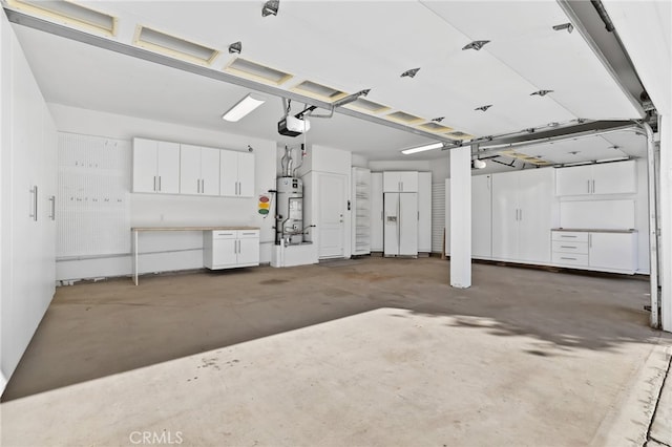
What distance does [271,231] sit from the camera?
788 centimetres

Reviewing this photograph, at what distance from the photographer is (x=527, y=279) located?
6246 mm

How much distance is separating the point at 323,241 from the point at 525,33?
673cm

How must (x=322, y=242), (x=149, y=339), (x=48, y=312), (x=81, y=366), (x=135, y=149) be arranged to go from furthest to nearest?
(x=322, y=242) > (x=135, y=149) > (x=48, y=312) > (x=149, y=339) > (x=81, y=366)

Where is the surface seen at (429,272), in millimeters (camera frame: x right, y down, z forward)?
(2012, 1045, 6992)

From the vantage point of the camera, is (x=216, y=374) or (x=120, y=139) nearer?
(x=216, y=374)

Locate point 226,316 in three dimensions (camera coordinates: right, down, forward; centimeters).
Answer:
(-128, 108, 380)

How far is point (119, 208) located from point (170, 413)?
5.20 meters

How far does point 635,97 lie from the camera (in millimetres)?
3703

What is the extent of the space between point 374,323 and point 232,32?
9.85 feet

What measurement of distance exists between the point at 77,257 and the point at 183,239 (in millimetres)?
1710

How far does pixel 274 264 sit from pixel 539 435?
21.0 feet

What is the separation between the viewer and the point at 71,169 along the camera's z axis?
18.0 ft

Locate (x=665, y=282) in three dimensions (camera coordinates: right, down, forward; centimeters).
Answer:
(353, 64, 351)

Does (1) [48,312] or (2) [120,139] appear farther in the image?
(2) [120,139]

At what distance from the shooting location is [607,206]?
7.07m

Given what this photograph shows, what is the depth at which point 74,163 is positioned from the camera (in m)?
5.52

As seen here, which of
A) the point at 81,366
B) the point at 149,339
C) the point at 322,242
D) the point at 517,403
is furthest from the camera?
the point at 322,242

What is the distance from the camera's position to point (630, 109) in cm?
363

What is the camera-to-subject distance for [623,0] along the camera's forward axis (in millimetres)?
1836

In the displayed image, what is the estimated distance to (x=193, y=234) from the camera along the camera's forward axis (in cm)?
677

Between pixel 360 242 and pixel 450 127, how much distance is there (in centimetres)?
526

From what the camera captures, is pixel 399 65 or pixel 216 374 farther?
pixel 399 65
